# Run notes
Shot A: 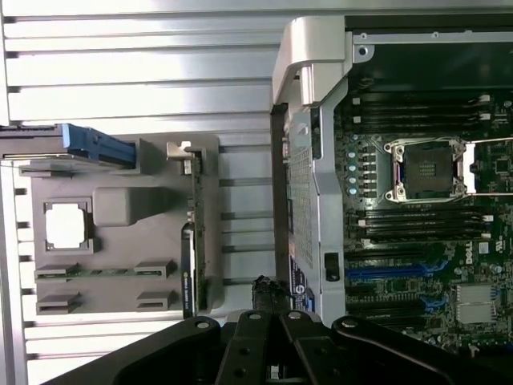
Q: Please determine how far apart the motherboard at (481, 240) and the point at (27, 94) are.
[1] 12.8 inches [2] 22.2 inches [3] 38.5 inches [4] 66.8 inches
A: 2
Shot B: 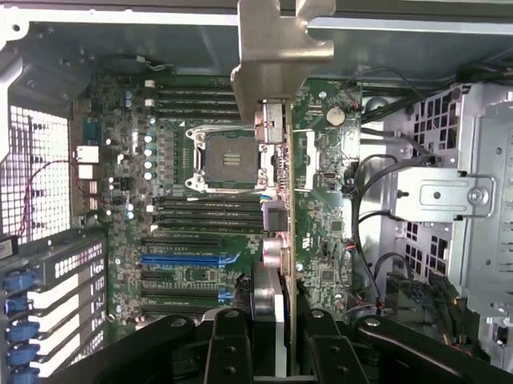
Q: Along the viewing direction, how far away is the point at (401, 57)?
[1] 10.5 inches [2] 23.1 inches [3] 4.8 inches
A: 1
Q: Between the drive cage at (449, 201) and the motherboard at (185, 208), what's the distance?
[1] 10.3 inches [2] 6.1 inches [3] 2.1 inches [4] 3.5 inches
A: 1
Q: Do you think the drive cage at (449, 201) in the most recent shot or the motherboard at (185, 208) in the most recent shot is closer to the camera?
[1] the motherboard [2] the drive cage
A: 2
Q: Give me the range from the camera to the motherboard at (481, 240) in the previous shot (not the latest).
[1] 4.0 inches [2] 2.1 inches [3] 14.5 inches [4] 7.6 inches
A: 3
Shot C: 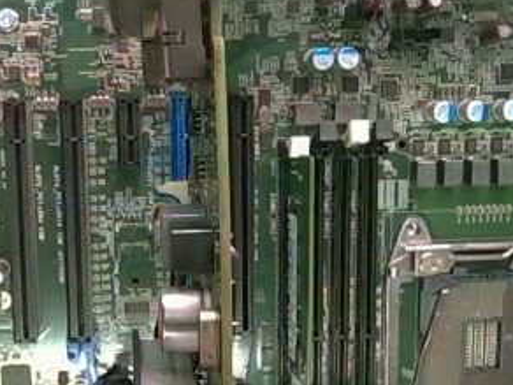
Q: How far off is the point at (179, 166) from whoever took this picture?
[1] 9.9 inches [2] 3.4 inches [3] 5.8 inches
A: 1
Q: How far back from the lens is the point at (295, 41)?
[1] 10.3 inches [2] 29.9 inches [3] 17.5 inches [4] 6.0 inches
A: 1
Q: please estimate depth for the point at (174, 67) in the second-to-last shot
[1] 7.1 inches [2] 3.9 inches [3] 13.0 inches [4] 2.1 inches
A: 3
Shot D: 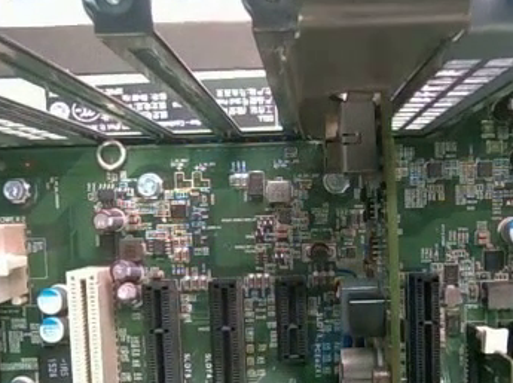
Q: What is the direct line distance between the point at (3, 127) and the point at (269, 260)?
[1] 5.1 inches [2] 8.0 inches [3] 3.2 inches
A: 3
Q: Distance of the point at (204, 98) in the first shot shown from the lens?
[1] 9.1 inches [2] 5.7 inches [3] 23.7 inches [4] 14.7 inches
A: 4
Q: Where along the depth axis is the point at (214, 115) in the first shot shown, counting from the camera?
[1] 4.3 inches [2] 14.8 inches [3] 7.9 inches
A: 2
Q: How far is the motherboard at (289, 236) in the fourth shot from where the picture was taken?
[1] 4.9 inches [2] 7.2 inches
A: 2
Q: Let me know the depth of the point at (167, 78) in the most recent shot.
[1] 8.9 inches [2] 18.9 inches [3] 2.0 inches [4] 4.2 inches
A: 4
